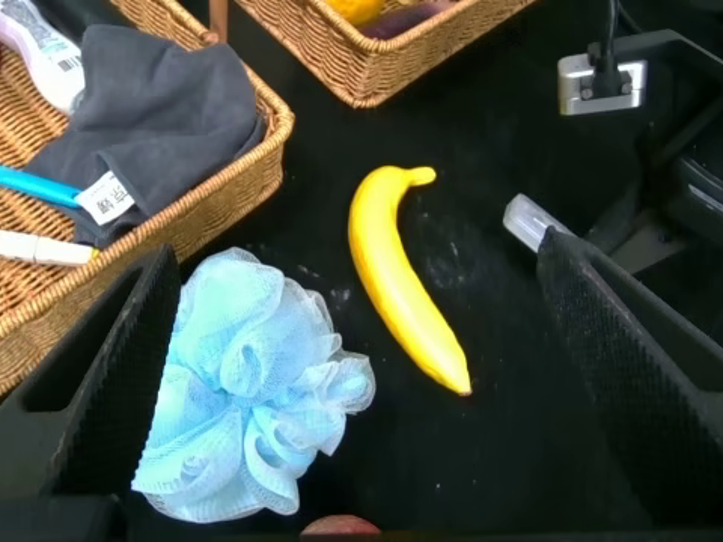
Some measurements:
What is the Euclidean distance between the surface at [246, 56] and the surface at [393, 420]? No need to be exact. 34 centimeters.
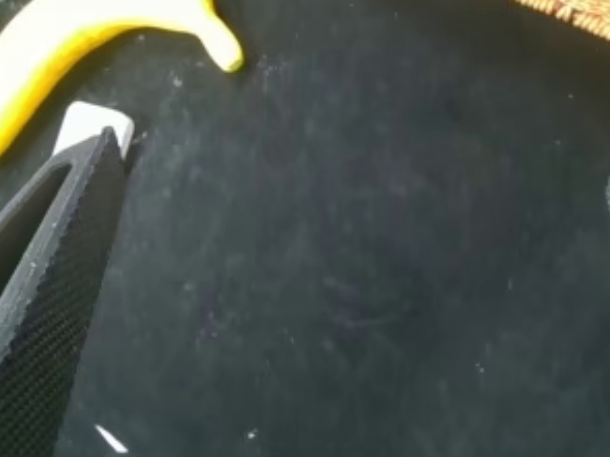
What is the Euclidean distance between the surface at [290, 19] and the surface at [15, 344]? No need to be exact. 27 centimeters.
